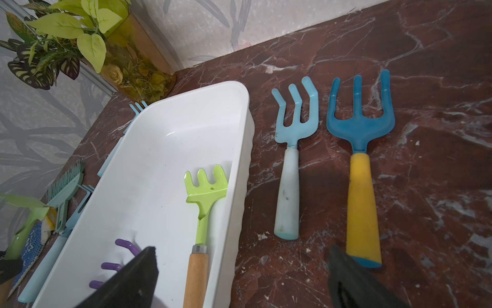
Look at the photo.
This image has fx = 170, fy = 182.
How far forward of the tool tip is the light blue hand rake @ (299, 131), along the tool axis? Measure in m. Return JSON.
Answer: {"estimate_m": 0.170}
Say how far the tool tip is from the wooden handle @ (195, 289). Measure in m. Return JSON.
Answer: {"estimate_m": 0.136}
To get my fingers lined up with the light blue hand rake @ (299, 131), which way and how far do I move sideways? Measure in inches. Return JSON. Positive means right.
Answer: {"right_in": 3.2}
